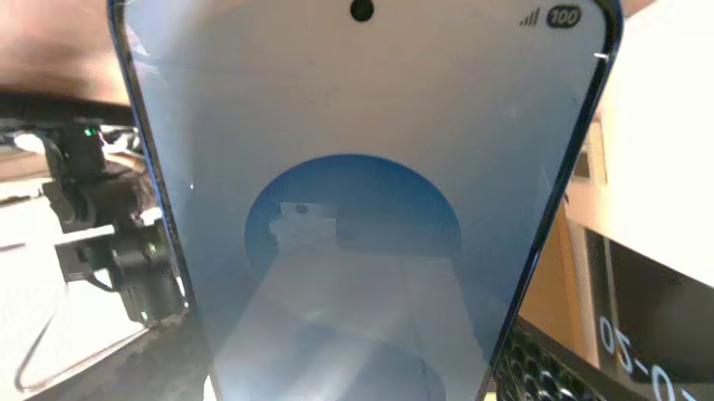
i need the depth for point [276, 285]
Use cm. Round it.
Its depth is about 8 cm.

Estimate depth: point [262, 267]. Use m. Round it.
The depth is 0.08 m.

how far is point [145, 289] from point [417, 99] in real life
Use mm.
About 493 mm apart.

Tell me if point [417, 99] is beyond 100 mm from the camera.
No

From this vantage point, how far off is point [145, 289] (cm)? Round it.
45 cm, roughly.

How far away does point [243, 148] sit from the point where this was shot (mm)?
About 62 mm.

